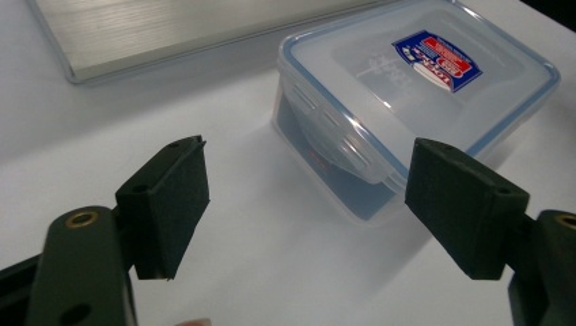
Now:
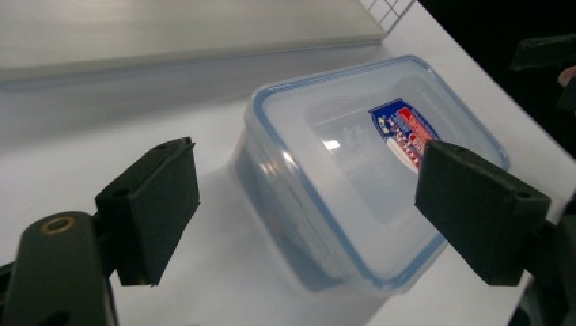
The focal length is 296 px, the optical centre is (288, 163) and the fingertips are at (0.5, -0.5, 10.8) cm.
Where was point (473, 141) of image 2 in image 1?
[511, 59]
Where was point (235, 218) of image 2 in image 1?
[283, 164]
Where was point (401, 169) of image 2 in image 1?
[431, 87]
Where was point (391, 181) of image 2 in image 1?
[423, 98]
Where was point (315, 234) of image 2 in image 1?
[354, 147]
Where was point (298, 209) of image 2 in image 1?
[335, 130]
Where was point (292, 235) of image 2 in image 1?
[336, 160]
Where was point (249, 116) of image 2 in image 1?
[280, 61]
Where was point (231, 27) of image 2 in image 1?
[255, 7]
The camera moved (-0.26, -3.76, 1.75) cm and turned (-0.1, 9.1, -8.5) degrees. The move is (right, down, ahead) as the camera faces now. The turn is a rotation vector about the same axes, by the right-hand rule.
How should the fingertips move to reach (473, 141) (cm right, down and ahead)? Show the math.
In image 1: (511, 59)
Lens distortion: small
Without the rotation = (511, 59) rotated by (0.1, -9.1, 8.5) degrees = (456, 96)
Shift in y = 96 − 141 = -45 px
Pixels from centre = 96 − 163 = -67 px
Depth = (focal length × move down − pixels from centre × move ahead) ÷ shift = (296 × (-3.76) − (-67) × 1.75) ÷ (-45) = (-1112.96 − (-117.25)) ÷ (-45) = -995.71 ÷ (-45) = 22.1 cm
Right of the camera ≈ 14.0 cm
Down from the camera ≈ -1.6 cm
From the fingertips = (right, down, depth) − fingertips = (14.0, -1.6, 22.1) − (0.5, -0.5, 10.8) = (13.5, -1.1, 11.3) cm
Would the fingertips close on that exact spot? no
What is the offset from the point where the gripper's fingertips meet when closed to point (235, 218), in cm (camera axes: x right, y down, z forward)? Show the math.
In image 1: (283, 164)
Lens distortion: small
Without the rotation = (283, 164) rotated by (0.1, -9.1, 8.5) degrees = (236, 159)
Shift in y = 159 − 218 = -59 px
Pixels from centre = 159 − 163 = -4 px
Depth = (focal length × move down − pixels from centre × move ahead) ÷ shift = (296 × (-3.76) − (-4) × 1.75) ÷ (-59) = (-1112.96 − (-7)) ÷ (-59) = -1105.96 ÷ (-59) = 18.7 cm
Right of the camera = (x − centre x) × depth ÷ focal length = (235 − 288) × 18.7 ÷ 296 = -3.3 cm
Down from the camera = (y − centre y) × depth ÷ focal length = (218 − 163) × 18.7 ÷ 296 = 3.5 cm
From the fingertips = (right, down, depth) − fingertips = (-3.3, 3.5, 18.7) − (0.5, -0.5, 10.8) = (-3.8, 4.0, 7.9) cm
Would the fingertips close on that exact spot? no
